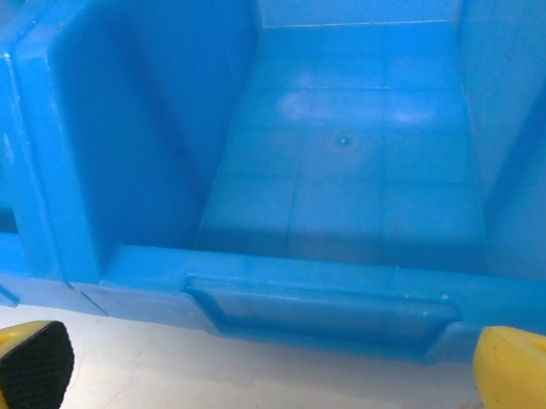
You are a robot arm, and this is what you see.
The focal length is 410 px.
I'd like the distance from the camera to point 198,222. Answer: ~194 mm
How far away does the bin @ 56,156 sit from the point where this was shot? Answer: ~110 mm
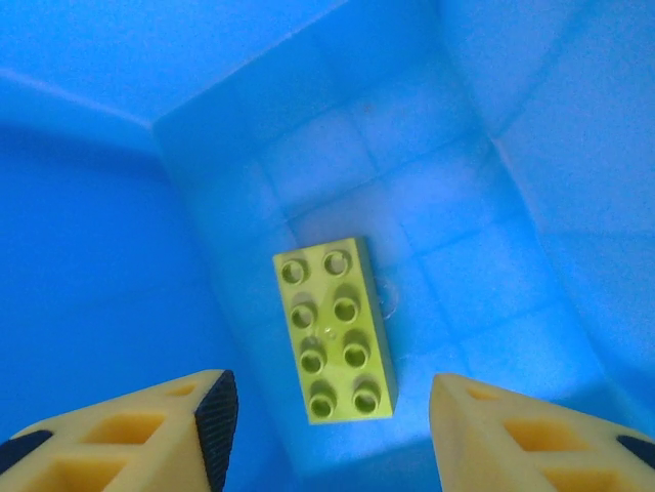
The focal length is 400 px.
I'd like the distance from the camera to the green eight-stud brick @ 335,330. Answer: ~145 mm
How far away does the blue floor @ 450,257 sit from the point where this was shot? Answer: ~151 mm
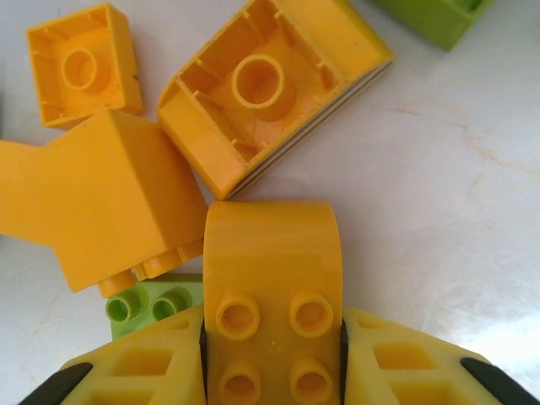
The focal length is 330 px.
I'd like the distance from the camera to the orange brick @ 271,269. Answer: ~76 mm
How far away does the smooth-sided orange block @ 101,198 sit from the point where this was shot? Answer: ~83 mm
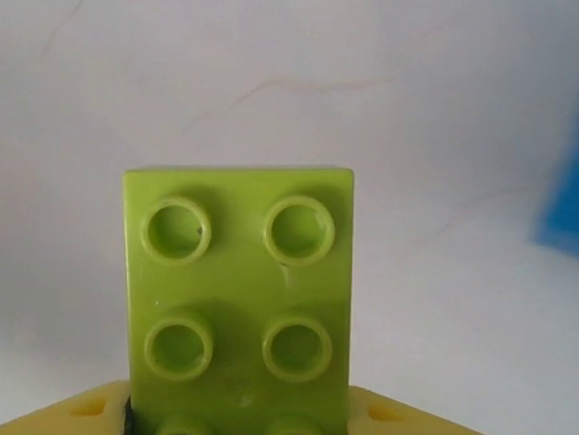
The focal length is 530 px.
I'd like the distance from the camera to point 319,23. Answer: ~377 mm
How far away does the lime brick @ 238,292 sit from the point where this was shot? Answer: ~74 mm
